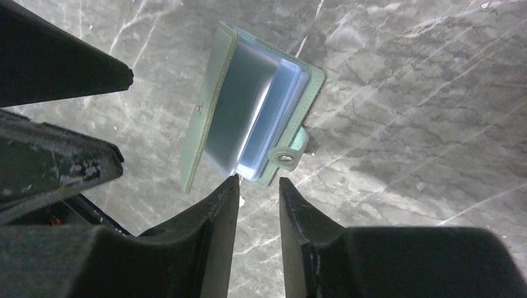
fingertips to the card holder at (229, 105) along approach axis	4.9 centimetres
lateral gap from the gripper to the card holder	1.9 centimetres to the left
